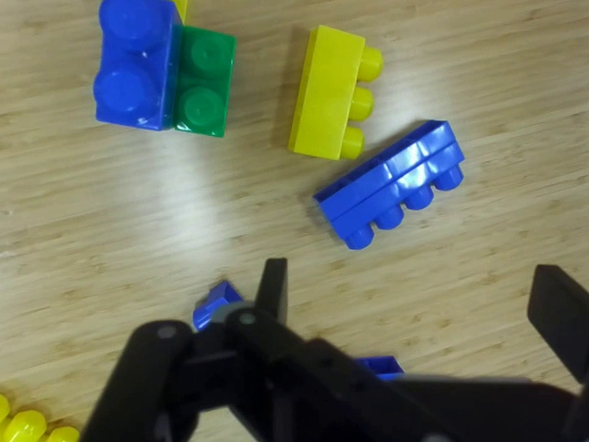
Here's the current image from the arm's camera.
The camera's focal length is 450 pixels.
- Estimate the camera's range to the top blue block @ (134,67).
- 21.8 cm
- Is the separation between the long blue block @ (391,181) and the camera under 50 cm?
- Yes
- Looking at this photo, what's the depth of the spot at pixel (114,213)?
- 36.4 cm
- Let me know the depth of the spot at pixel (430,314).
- 43.6 cm
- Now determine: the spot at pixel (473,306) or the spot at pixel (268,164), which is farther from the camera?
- The spot at pixel (473,306)
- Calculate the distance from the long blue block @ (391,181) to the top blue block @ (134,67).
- 20.9 cm
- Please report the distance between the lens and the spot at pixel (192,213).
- 37.3 cm
